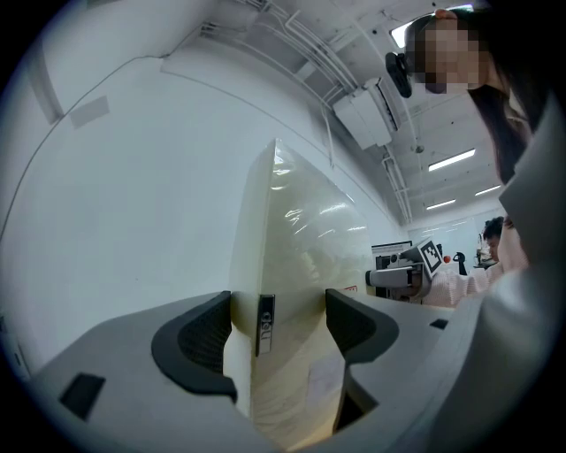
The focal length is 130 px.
Q: What's the depth to the spot at pixel (x=401, y=233)? (Unit: feet)
A: 13.2 ft
Q: How far is the spot at pixel (x=331, y=105) from me, looking through this camera? (Unit: feet)
A: 4.2 ft
Q: What's the range from the camera to the spot at pixel (x=229, y=232)? (Unit: feet)
A: 1.7 ft
Q: Please tell me the depth of the spot at pixel (x=371, y=157) as seen from the camera. (Unit: feet)
A: 7.7 ft
Q: Which is farther out, the spot at pixel (x=369, y=209) or the spot at pixel (x=251, y=104)?
A: The spot at pixel (x=369, y=209)
Q: what depth is the spot at pixel (x=207, y=216) at
(Unit: feet)
A: 1.5 ft
